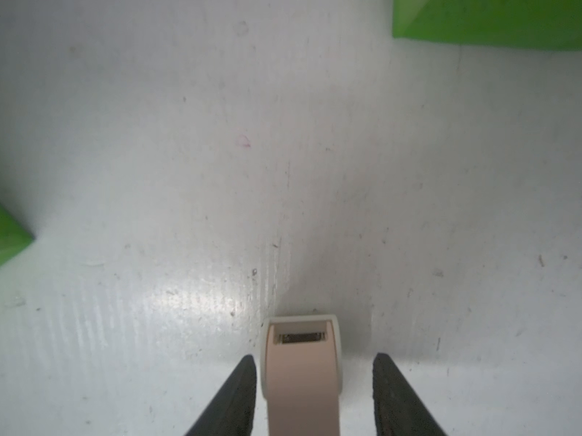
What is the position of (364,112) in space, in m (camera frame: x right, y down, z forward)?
(0.026, -0.034, 0.085)

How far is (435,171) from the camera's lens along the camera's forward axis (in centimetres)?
8.8

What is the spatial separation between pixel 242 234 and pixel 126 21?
73 mm

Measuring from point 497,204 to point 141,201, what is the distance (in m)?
0.132

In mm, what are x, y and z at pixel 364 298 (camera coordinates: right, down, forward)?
(30, 31, 97)

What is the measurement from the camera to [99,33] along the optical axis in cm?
8.2

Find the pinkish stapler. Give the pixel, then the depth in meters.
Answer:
(300, 378), 0.074 meters

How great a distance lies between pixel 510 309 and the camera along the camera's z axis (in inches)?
3.81

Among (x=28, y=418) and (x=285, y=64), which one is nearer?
(x=285, y=64)

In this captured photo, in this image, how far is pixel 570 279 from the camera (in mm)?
94

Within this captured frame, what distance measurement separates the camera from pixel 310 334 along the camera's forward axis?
0.089m

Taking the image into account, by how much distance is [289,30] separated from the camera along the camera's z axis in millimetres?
81

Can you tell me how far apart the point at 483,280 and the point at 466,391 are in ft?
0.166

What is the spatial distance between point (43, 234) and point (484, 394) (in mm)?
192

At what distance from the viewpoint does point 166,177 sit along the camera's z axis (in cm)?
8.9

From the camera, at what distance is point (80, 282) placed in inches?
3.82
